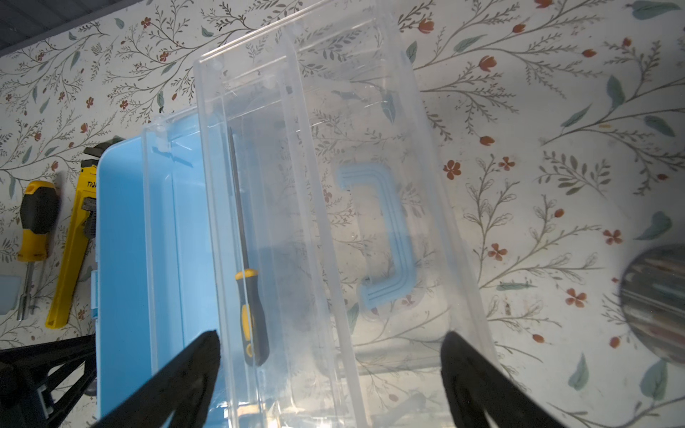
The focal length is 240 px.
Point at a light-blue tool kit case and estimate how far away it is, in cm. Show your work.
Pixel: (358, 256)
Edges: (98, 217), (453, 212)
Span in the image = sqrt((453 - 98)^2 + (217 - 212)^2) = 355 px
True span ≈ 34.6 cm
Depth = focal length * true span / span in the image = 240 * 34.6 / 355 = 23.4 cm
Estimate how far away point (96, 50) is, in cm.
39.1
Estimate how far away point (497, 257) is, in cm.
21.0
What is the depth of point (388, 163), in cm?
24.5
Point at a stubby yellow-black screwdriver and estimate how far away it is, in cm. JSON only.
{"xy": [46, 199], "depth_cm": 34.5}
